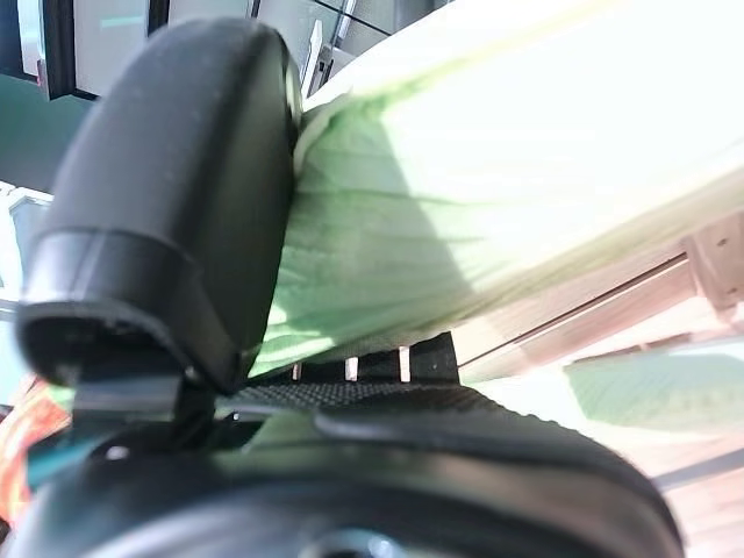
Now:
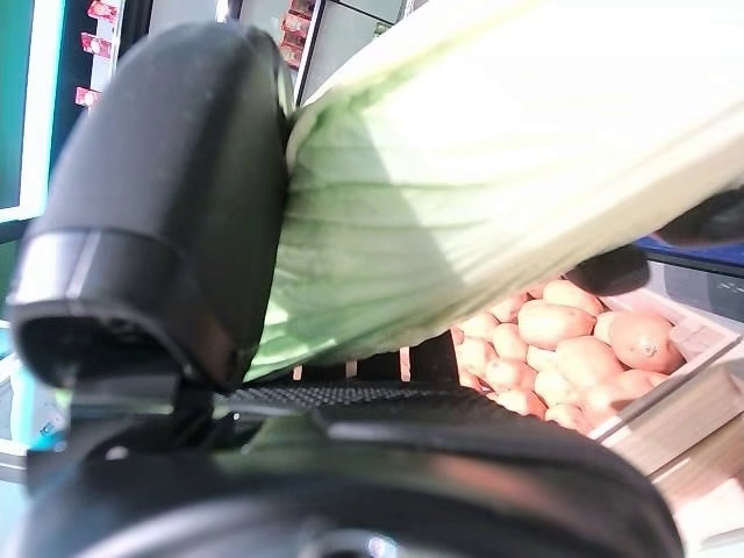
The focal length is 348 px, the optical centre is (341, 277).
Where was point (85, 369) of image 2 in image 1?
on the gripper
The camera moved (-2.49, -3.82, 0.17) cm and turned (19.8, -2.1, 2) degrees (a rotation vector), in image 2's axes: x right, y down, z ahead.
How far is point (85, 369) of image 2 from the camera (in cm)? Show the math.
Match in image 1: it moves with the camera, so can't triangulate
Estimated depth: about 5.3 cm
